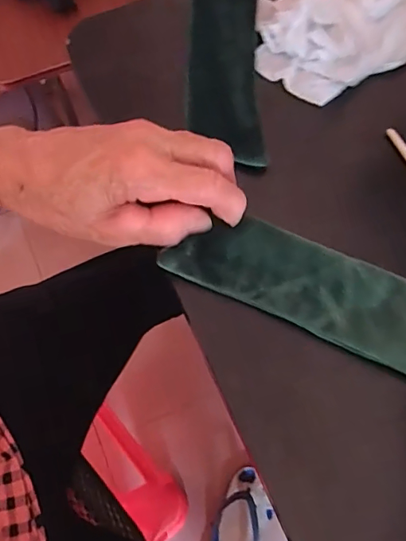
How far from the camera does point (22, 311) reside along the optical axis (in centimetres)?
49.2

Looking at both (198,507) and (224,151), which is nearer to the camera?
(224,151)

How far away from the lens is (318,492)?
0.830 ft

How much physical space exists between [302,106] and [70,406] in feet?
1.256

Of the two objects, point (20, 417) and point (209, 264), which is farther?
point (20, 417)

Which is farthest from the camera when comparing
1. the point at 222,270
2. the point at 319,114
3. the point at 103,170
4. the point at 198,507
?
the point at 198,507

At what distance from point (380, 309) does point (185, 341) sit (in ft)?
2.526

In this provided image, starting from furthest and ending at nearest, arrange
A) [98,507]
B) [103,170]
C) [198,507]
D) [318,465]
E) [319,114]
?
[198,507]
[98,507]
[319,114]
[318,465]
[103,170]

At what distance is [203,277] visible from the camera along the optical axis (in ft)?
0.929

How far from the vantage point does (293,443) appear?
0.257 metres

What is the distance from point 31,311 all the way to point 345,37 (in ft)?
1.281

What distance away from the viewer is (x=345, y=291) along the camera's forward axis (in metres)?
0.284

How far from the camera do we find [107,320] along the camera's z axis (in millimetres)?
521

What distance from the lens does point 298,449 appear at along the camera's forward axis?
25.7cm

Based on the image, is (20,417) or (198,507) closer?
(20,417)

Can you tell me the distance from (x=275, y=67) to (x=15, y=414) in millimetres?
420

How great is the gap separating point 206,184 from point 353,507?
18.6 centimetres

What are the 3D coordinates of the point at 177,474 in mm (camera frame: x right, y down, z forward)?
(-55, 425, 967)

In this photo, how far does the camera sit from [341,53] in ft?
1.085

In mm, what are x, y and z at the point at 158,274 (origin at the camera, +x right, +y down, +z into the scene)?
(-53, 5, 529)

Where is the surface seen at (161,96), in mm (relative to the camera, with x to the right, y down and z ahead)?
(-31, -125, 329)

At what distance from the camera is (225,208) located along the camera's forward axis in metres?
0.262

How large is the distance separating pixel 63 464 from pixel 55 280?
0.209m
